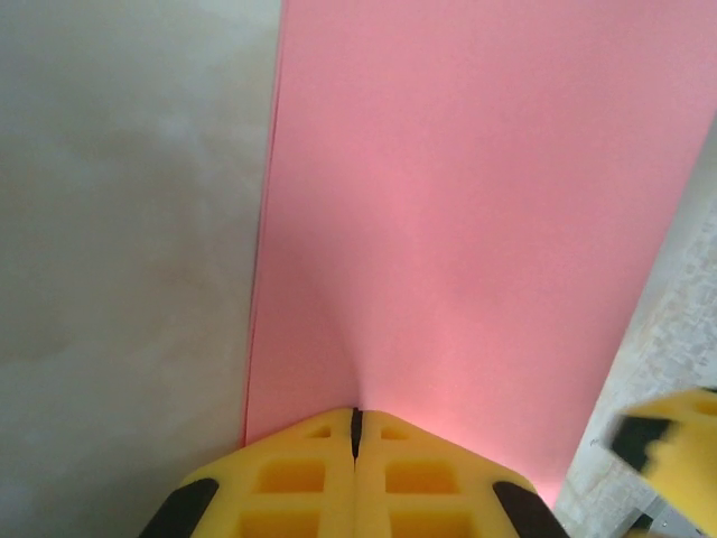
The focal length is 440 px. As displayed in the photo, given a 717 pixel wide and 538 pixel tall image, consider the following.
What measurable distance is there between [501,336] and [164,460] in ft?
0.273

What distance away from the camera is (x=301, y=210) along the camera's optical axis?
0.215ft

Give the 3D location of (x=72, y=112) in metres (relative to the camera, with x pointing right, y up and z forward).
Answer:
(-0.029, 0.016, 0.045)

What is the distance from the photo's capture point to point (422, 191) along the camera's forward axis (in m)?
0.079

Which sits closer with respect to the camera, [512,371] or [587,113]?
[587,113]

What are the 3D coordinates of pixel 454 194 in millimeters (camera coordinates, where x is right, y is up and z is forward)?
(20, 15, 84)

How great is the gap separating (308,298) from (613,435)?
12.8cm

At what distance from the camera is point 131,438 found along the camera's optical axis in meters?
0.063

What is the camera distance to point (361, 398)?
0.090 m

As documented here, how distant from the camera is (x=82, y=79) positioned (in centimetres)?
4.4

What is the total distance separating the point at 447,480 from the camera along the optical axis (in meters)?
0.070

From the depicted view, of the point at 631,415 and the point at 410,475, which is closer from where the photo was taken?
the point at 410,475

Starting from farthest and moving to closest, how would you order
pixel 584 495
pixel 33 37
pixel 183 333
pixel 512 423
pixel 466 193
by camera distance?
pixel 584 495 > pixel 512 423 > pixel 466 193 > pixel 183 333 > pixel 33 37

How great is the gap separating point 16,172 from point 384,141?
0.157ft

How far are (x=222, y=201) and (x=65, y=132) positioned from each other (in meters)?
0.019

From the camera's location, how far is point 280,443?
0.248 feet

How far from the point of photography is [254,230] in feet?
0.205

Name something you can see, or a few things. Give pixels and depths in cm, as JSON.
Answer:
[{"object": "sheet", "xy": [471, 202], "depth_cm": 8.8}]
